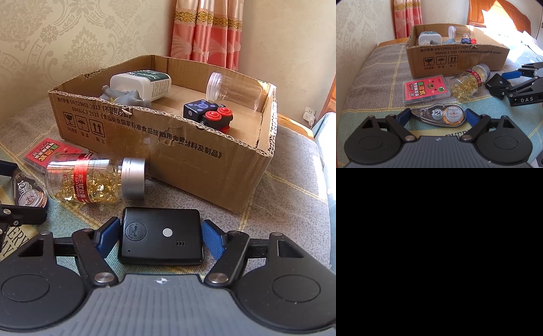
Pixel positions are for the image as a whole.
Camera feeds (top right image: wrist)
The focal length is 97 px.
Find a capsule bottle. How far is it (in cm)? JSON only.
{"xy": [468, 82], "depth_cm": 15.4}
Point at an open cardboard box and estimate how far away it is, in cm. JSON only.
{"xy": [457, 60], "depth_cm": 19.1}
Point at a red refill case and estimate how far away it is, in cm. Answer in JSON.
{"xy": [426, 90], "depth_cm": 17.8}
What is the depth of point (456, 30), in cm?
35.3
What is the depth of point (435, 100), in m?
0.17
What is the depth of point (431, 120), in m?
0.14
